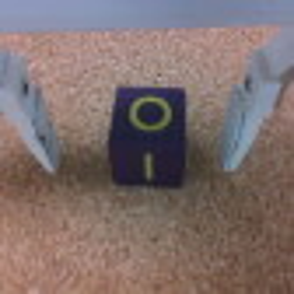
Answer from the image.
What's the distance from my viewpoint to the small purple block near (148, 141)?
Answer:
Estimated at 16.0 centimetres.
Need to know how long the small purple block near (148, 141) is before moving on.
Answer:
Roughly 4.5 centimetres at its longest.
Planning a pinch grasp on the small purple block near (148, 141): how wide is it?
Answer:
Roughly 3.2 centimetres.
